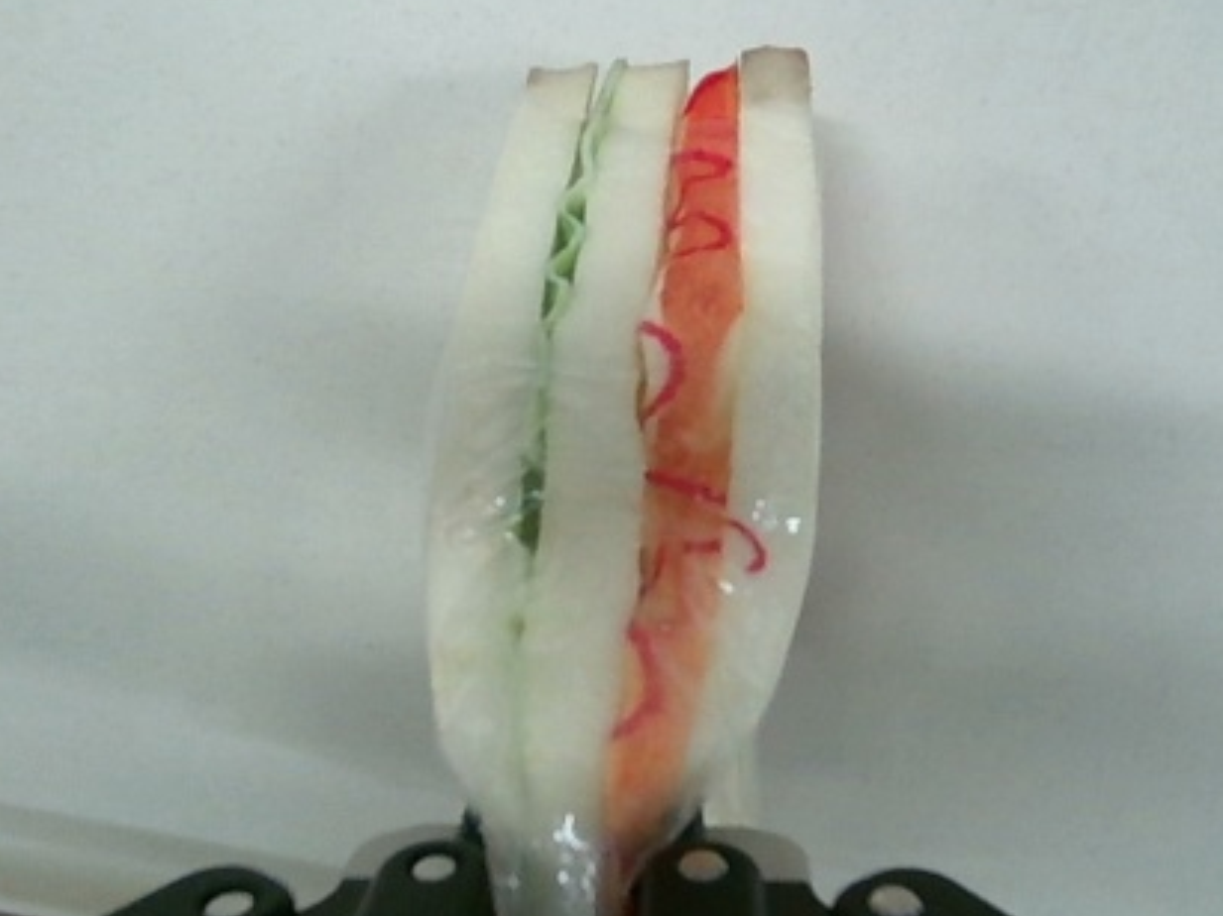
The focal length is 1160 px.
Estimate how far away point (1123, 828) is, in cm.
26.2
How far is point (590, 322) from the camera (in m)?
0.16
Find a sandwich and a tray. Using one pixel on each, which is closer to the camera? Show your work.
Sandwich: at (623, 483), depth ≈ 14.4 cm
Tray: at (1218, 275), depth ≈ 23.2 cm
Depths: 14.4 < 23.2
Answer: sandwich
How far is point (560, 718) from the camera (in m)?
0.13
